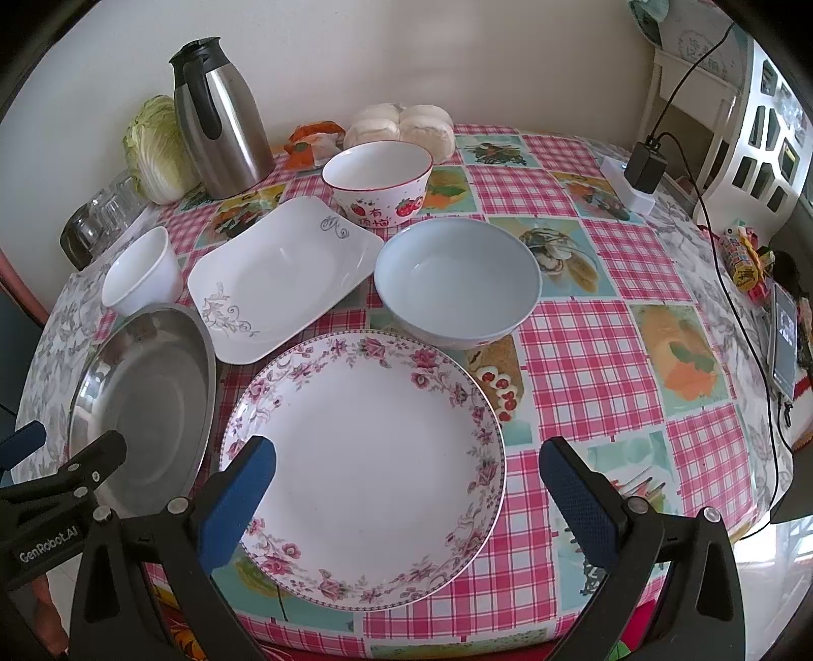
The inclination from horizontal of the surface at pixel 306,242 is 9 deg.
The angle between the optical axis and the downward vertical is 33 deg.
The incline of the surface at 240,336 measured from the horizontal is 31 deg.
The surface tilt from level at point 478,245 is 46 deg.
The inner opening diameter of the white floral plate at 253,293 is 0.178 metres.
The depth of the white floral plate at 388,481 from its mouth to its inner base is 0.024 metres.
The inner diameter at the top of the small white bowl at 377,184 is 0.105 metres.
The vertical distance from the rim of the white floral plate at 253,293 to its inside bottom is 0.023 metres.
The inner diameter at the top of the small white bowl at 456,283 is 0.107 metres.
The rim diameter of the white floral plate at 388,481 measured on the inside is 0.170 metres.
